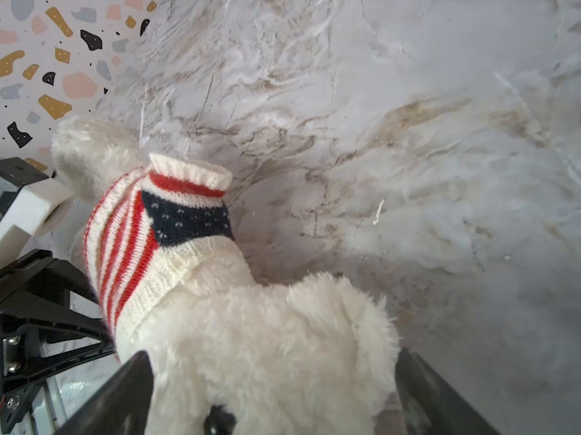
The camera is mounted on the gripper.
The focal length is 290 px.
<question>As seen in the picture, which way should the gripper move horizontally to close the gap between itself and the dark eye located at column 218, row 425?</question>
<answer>left</answer>
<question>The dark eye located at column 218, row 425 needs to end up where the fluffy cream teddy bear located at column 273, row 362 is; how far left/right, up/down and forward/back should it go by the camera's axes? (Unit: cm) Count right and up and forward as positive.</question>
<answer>1.9, 1.6, 0.8</answer>
